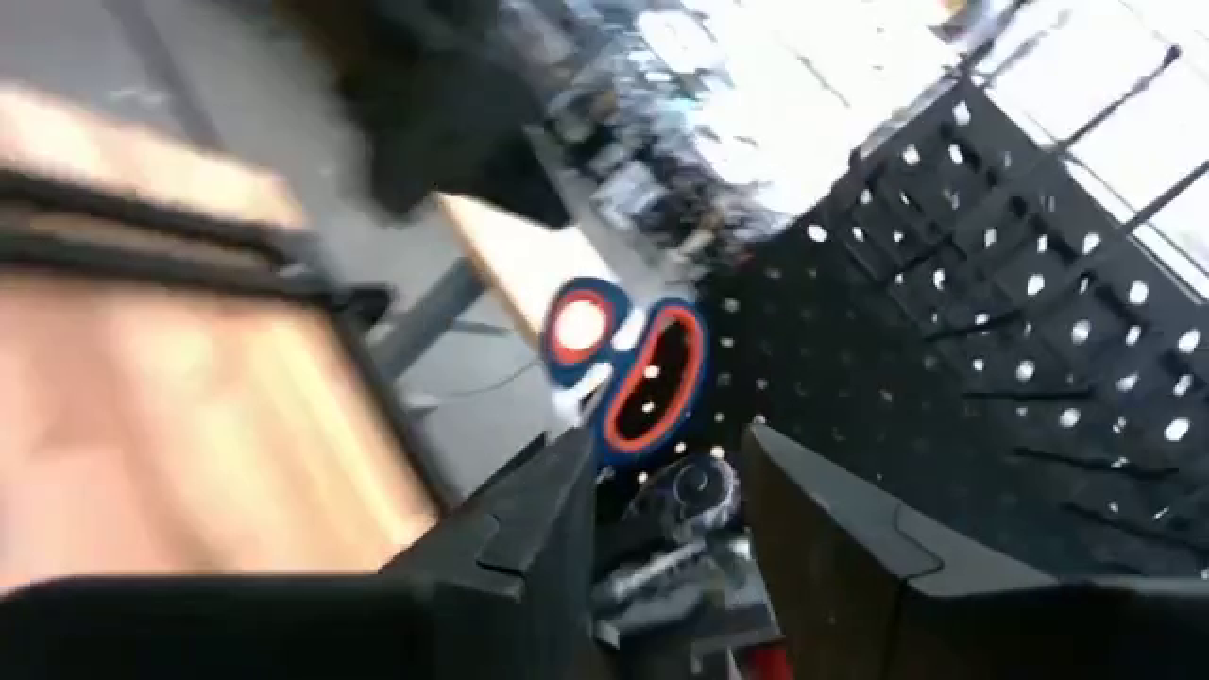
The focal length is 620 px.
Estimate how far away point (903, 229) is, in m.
0.268
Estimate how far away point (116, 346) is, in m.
0.362
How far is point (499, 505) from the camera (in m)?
0.074
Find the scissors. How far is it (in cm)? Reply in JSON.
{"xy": [624, 369], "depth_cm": 29.0}
